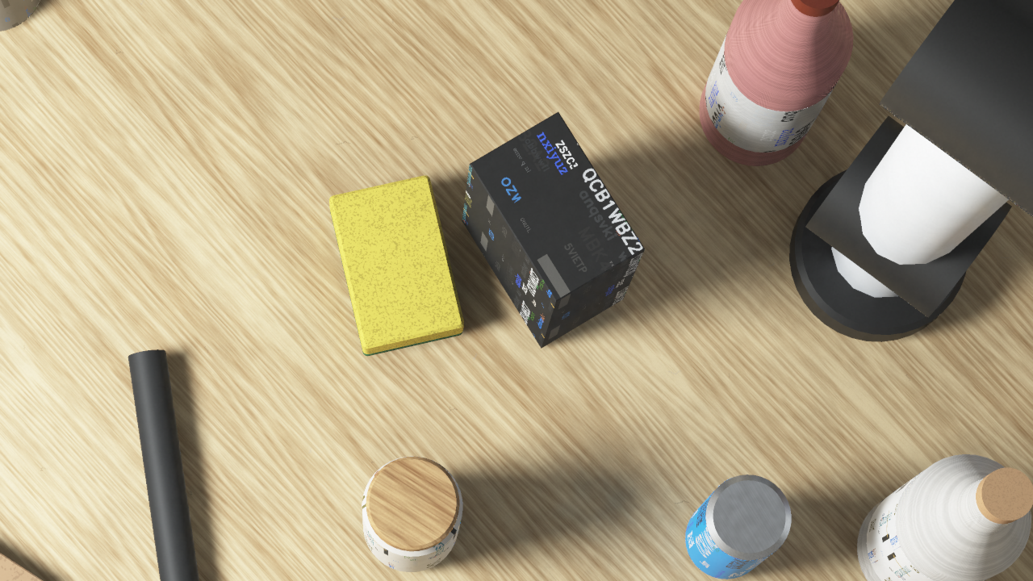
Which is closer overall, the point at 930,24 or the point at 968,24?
the point at 968,24

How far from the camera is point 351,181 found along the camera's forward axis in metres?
2.005

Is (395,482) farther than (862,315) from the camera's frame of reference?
No

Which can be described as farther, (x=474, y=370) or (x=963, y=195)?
(x=474, y=370)

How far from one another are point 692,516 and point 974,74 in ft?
2.284

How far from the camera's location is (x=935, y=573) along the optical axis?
1795 mm

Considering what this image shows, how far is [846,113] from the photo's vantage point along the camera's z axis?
2.029 meters

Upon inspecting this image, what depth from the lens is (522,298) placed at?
1.941 meters

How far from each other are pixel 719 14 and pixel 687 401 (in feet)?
0.879

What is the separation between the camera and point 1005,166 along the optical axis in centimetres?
134.0

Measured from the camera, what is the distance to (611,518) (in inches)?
77.56

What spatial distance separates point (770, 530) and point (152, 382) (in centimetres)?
41.7

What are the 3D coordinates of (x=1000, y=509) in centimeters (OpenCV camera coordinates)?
(27.1, 12.3, 167.8)

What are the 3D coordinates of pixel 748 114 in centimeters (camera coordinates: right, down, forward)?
(14.7, -11.2, 190.0)

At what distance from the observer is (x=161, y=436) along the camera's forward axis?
194.1 centimetres

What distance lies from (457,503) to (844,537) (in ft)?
0.945

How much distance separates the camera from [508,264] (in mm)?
1915
